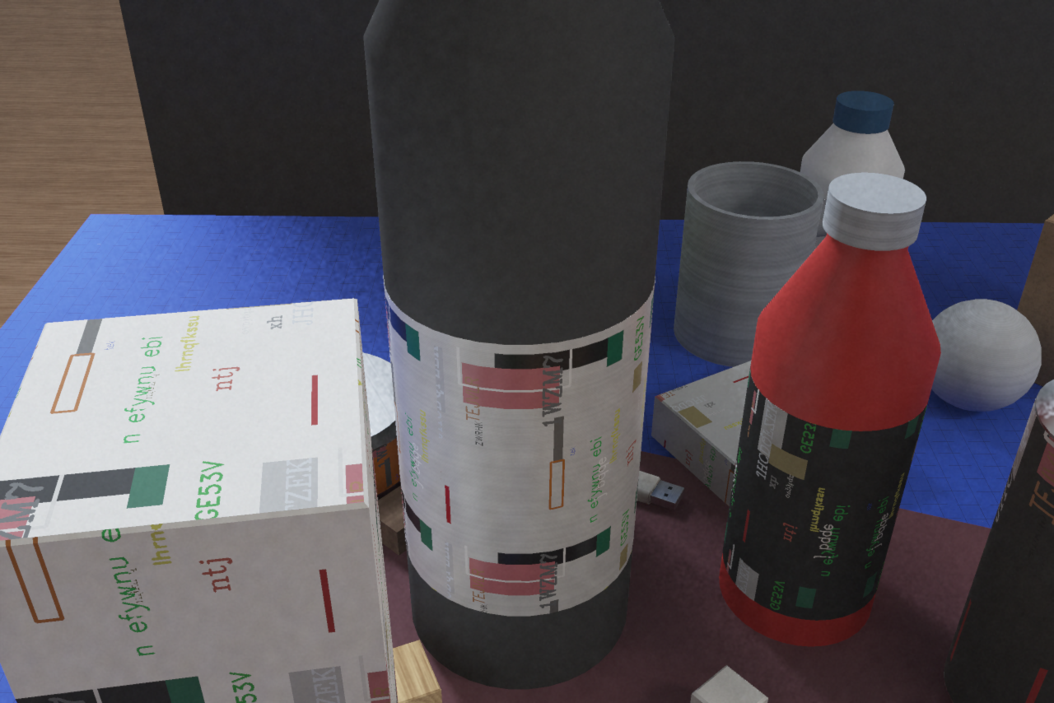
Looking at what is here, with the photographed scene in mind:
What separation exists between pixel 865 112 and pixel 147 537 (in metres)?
0.473

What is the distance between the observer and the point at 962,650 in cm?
37.4

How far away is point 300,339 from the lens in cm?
23.8

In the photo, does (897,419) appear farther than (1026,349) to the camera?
No

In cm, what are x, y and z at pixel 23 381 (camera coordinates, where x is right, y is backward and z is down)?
(-10.8, -22.4, 0.6)

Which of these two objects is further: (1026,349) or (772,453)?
(1026,349)

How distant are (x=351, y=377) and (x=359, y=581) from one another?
0.045 metres

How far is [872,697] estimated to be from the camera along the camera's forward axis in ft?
1.280

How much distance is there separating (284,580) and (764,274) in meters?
0.387

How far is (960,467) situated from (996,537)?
0.537 ft

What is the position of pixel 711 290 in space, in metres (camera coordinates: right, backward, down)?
(0.097, -0.552, -0.032)

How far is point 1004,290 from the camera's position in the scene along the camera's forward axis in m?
0.639

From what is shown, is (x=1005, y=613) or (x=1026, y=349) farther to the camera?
(x=1026, y=349)

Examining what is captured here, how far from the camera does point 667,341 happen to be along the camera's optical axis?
1.942 feet

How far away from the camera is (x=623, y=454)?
351mm

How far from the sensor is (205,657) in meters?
0.208

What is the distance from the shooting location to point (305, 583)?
201 mm
